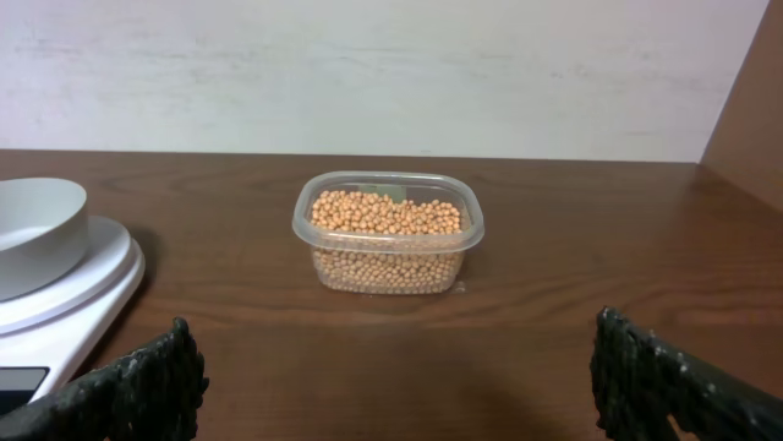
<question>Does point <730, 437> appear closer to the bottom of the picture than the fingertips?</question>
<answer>Yes</answer>
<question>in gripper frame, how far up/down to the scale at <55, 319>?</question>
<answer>0.114 m down</answer>
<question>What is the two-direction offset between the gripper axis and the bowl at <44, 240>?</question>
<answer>0.238 m left, 0.056 m down</answer>
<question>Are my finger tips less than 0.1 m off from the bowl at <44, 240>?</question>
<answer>No</answer>
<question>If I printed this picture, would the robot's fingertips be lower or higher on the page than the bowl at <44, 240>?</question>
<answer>Lower</answer>
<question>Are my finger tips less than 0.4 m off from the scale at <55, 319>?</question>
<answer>Yes</answer>
